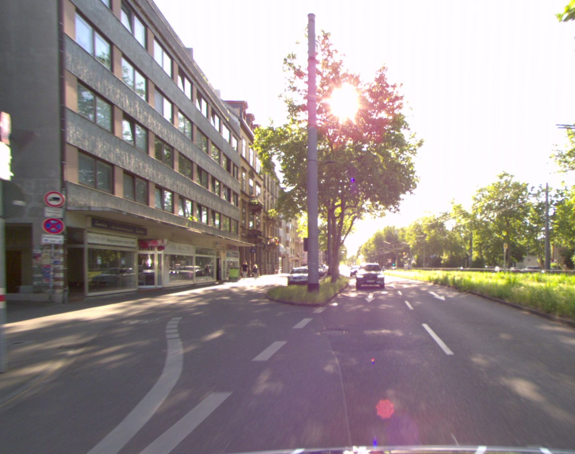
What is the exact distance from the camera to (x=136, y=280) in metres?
19.8

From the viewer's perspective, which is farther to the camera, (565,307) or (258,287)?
(258,287)

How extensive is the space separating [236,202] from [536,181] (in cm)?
4319

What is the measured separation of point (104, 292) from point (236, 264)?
19.2 m

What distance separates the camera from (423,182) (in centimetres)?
2264

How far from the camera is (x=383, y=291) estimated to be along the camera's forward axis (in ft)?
49.3

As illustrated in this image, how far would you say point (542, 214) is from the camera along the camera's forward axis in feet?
135

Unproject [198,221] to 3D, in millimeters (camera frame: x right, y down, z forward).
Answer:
(-6092, -197, 28113)

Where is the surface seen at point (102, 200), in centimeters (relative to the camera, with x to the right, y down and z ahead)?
(-762, -96, 1755)

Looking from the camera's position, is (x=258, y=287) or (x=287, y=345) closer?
(x=287, y=345)

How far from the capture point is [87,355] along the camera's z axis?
7695 millimetres

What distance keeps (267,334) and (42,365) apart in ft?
13.5

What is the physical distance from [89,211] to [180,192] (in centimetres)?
999

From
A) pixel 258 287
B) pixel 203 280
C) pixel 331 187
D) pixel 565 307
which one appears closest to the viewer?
pixel 565 307

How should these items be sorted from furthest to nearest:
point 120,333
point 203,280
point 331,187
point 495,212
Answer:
point 495,212 > point 203,280 > point 331,187 > point 120,333

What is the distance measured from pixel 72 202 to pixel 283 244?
49.5m

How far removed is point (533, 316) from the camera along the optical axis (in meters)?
7.21

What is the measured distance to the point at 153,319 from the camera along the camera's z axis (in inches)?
469

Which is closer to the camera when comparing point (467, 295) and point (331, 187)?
point (467, 295)

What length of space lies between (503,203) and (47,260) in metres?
52.7

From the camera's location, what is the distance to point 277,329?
928cm

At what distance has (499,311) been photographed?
8.19 metres

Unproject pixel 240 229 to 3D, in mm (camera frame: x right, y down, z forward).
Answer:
(-4346, 480, 38548)
